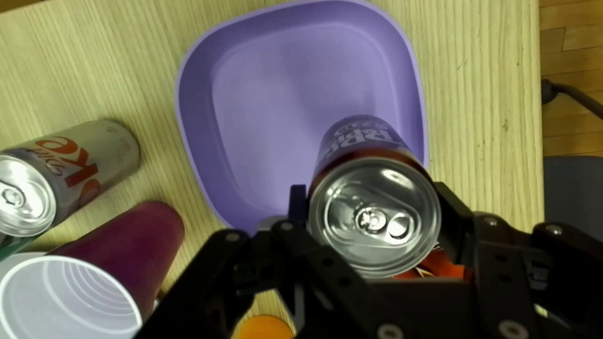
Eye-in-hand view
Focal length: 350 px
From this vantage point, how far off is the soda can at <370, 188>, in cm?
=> 13.7 cm
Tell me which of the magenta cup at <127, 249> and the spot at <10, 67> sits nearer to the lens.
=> the magenta cup at <127, 249>
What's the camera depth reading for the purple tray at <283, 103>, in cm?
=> 28.8 cm
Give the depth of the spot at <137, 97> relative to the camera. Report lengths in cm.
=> 29.3 cm
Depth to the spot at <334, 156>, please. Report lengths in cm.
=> 14.9 cm
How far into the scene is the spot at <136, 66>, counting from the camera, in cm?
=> 28.5 cm
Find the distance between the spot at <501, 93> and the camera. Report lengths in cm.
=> 27.9 cm
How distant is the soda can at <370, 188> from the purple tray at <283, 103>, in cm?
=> 16.9 cm
